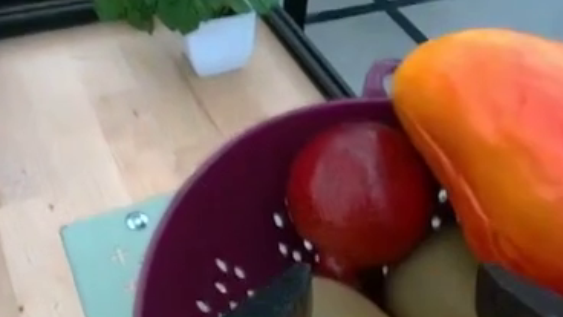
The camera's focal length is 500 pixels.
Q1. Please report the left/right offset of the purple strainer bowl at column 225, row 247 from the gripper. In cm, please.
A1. 4.8 cm left, roughly.

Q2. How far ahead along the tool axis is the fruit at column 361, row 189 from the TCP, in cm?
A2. Looks like 4.6 cm.

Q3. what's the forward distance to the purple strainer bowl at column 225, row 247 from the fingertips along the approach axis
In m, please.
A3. I'd say 0.046 m.

